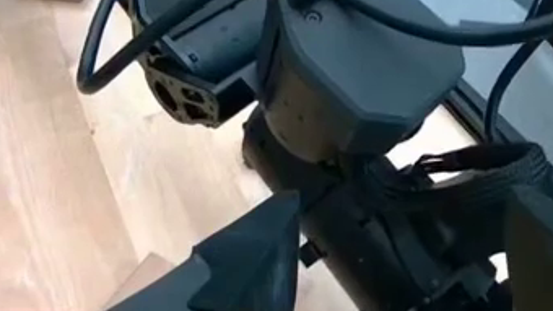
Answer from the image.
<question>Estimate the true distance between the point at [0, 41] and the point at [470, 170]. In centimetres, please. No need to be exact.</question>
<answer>52 centimeters.</answer>
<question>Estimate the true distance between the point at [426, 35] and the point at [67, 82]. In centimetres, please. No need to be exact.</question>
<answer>43 centimeters.</answer>
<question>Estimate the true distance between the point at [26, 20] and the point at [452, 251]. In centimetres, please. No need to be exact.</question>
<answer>53 centimeters.</answer>
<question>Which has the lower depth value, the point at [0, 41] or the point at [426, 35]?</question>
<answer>The point at [426, 35].</answer>
